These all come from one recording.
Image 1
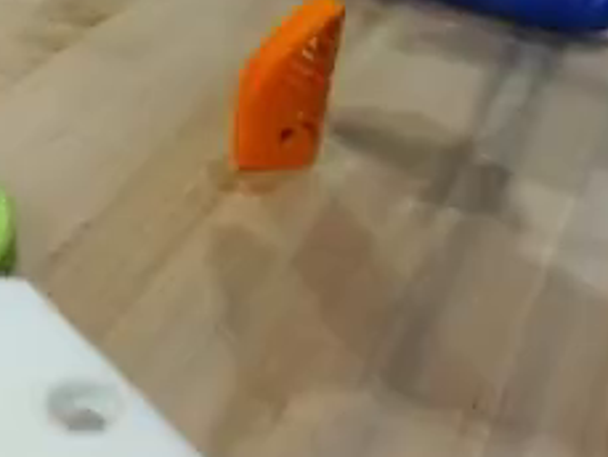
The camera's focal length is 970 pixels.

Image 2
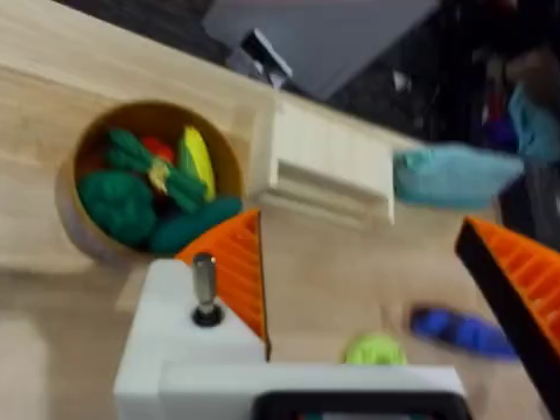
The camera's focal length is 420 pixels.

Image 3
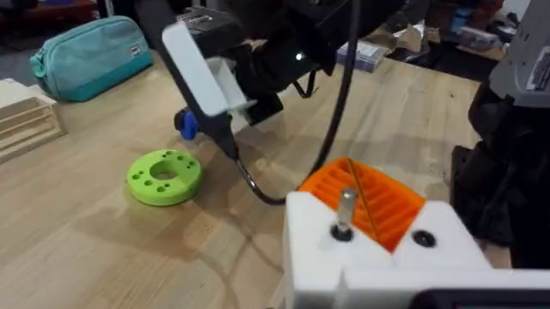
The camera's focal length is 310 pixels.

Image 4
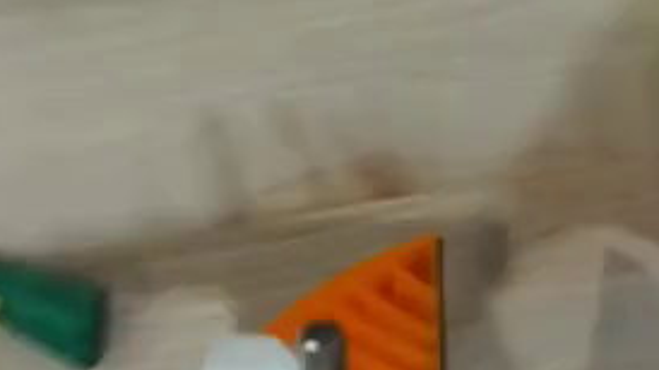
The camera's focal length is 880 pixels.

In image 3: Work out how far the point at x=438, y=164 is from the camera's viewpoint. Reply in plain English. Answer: The camera is 50.1 cm from the point at x=438, y=164.
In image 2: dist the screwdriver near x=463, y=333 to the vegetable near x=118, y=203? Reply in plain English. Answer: roughly 47.6 cm
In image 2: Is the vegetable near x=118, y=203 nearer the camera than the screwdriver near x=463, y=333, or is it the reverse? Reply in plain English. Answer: The vegetable, it seems.
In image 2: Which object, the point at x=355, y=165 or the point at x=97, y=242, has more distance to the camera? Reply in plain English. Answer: Looks like the point at x=355, y=165.
